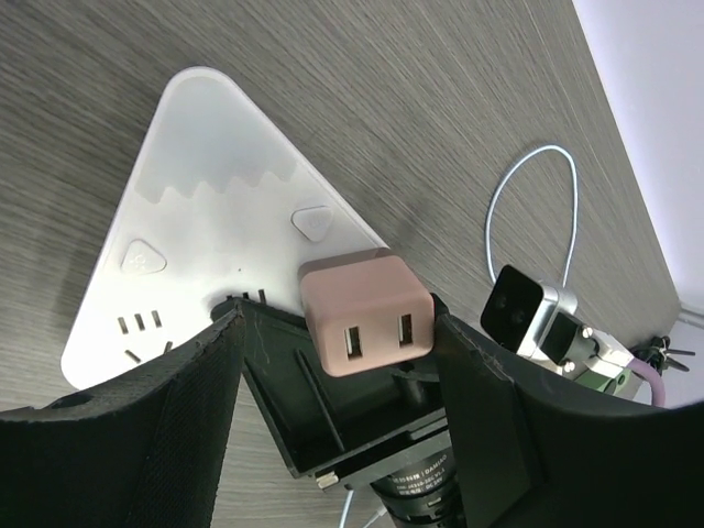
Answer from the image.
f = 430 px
Q: How far from the camera would you say the spot at 662,143 is?
A: Seen from the camera, the spot at 662,143 lies at a depth of 431 millimetres.
Q: When you look at this photo, can you tell me which of the two, the spot at 329,234 or the spot at 364,77, is positioned farther away from the camera that took it?
A: Of the spot at 329,234 and the spot at 364,77, the more distant from the viewpoint is the spot at 364,77.
Q: Work out how far the spot at 329,234 is from the spot at 662,143.
A: The direct distance between the spot at 329,234 and the spot at 662,143 works out to 429 millimetres.
Q: Work out how far the spot at 168,425 is from the spot at 274,106.
A: A straight line from the spot at 168,425 to the spot at 274,106 would be 172 millimetres long.
Q: I want to know how far the spot at 265,392 is from the camera.
A: The spot at 265,392 appears at a camera distance of 180 millimetres.
Q: Under 50 millimetres from the camera, the spot at 168,425? Write 1 for yes and 0 for no.
A: 0
